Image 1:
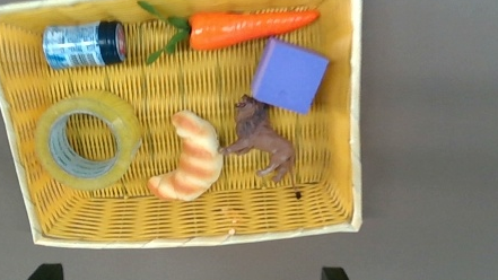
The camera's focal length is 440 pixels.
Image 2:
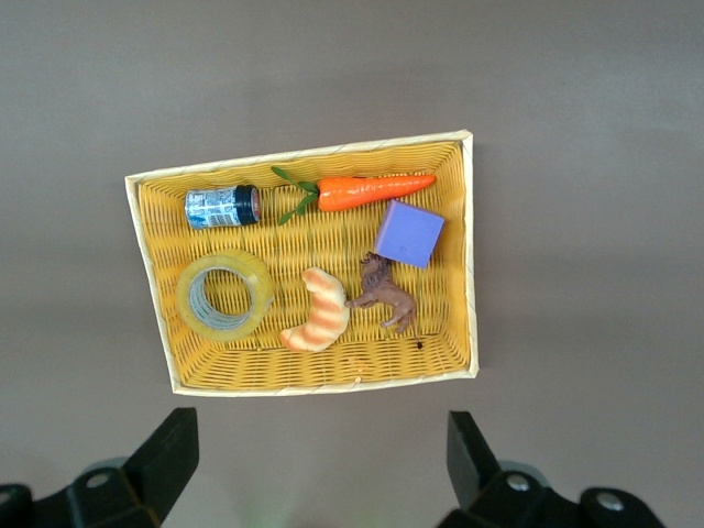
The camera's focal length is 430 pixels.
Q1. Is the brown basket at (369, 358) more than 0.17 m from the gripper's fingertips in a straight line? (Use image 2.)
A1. Yes

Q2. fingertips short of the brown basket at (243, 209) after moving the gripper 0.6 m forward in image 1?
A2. No

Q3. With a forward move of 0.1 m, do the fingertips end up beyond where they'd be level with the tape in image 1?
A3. No

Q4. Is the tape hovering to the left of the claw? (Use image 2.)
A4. Yes

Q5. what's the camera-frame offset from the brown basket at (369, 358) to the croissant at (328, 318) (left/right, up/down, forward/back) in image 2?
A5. Left by 0.054 m / up by 0.055 m / back by 0.020 m

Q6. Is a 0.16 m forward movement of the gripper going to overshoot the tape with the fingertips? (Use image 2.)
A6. No

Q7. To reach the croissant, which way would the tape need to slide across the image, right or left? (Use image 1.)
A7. Right

